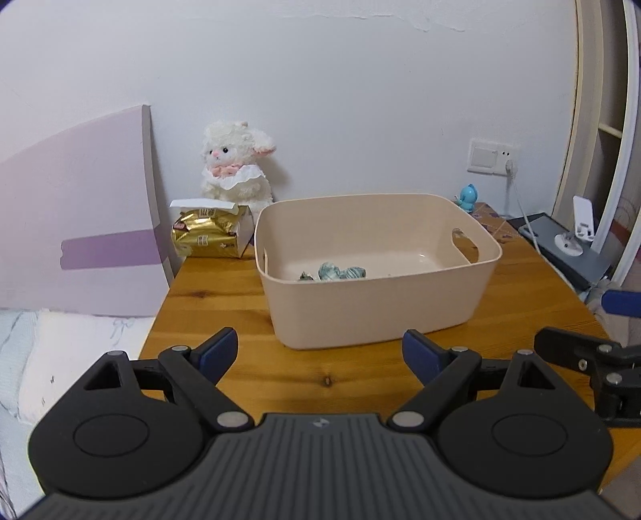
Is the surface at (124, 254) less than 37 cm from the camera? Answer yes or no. No
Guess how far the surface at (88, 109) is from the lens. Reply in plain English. The camera depth at the surface at (88, 109) is 51.7 cm.
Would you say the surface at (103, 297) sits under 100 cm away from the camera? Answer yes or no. Yes
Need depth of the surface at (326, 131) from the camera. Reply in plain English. The estimated depth of the surface at (326, 131) from the camera is 63.9 cm.
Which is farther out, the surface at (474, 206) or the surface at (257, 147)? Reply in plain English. Of the surface at (474, 206) and the surface at (257, 147), the one sitting further away is the surface at (474, 206).
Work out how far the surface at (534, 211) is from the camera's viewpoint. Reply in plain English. The depth of the surface at (534, 211) is 78.7 cm.
